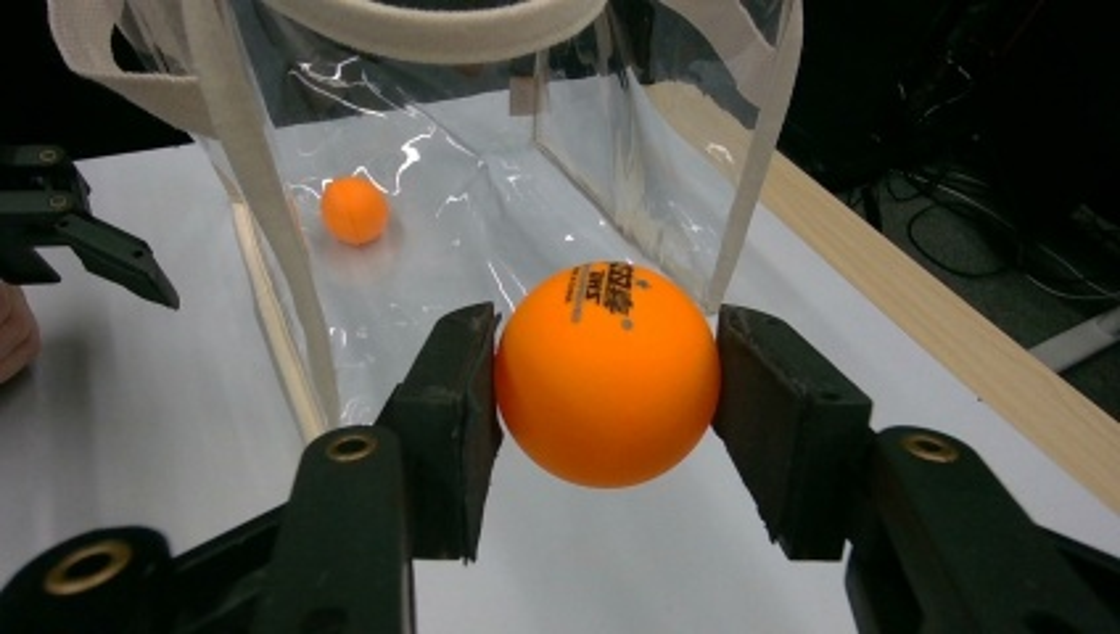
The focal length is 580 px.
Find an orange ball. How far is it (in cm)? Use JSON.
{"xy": [608, 357], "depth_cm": 7.5}
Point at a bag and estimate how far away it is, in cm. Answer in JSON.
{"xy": [558, 125], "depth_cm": 45.2}
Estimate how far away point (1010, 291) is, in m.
1.37
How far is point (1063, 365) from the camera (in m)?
1.19
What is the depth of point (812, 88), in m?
1.42
